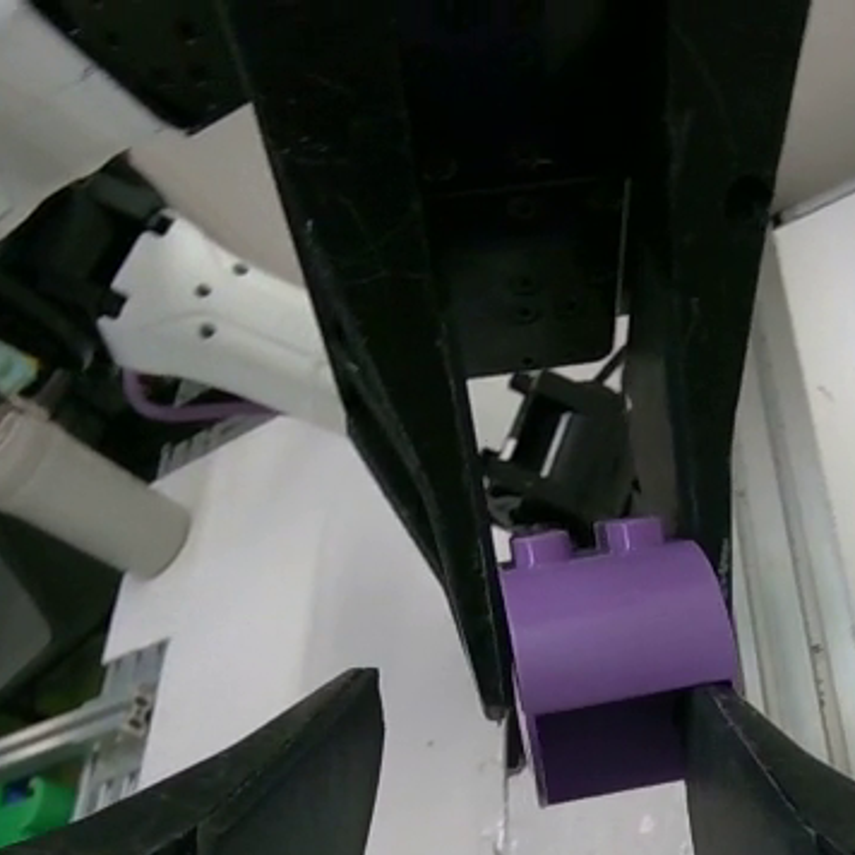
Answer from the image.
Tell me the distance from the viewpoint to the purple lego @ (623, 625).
The distance between the lens and the purple lego @ (623, 625) is 13.7cm.
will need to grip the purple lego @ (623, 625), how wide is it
The true width of the purple lego @ (623, 625) is 3.2cm.
